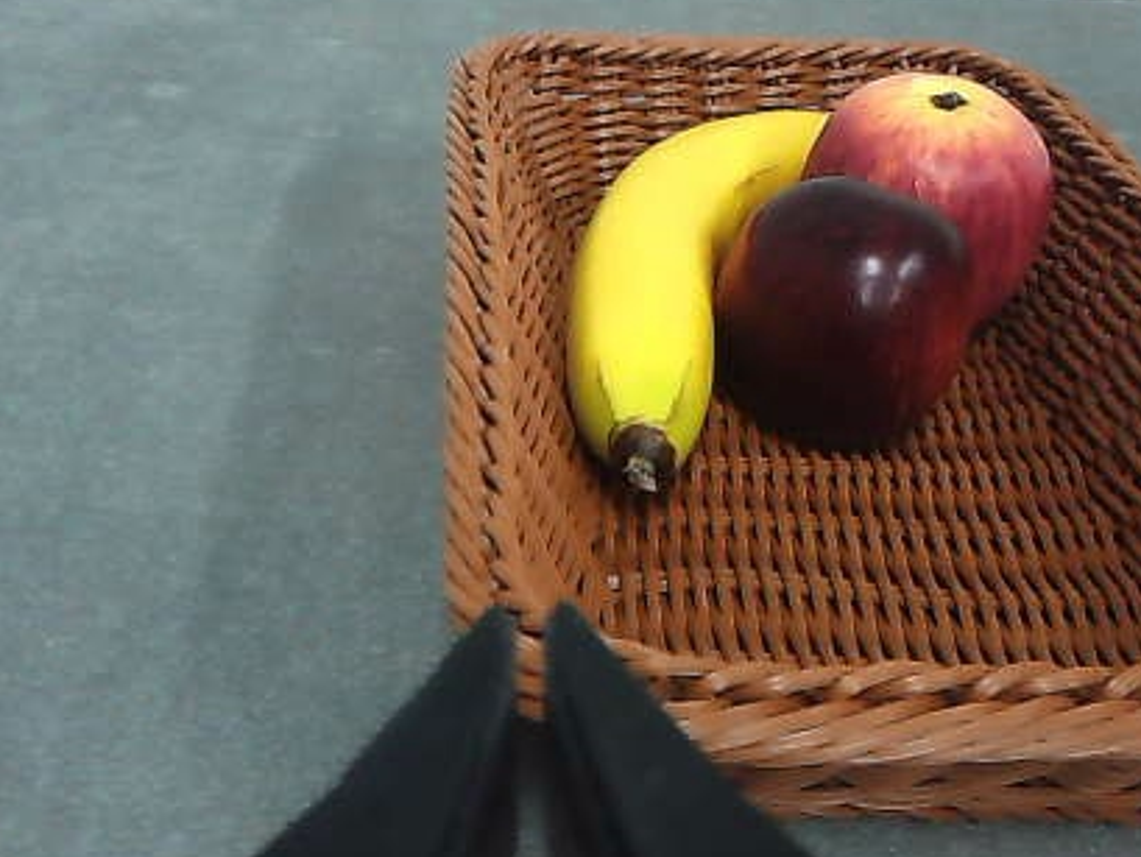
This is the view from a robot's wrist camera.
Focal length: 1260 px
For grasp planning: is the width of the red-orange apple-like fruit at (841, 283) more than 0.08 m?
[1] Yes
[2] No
2

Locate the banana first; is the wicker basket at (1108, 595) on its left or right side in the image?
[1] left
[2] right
2

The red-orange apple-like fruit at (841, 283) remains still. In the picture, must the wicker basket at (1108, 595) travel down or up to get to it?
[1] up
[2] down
1

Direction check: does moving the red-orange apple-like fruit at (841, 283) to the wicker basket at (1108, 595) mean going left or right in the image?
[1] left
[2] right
2

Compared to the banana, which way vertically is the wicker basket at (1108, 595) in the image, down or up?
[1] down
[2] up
1

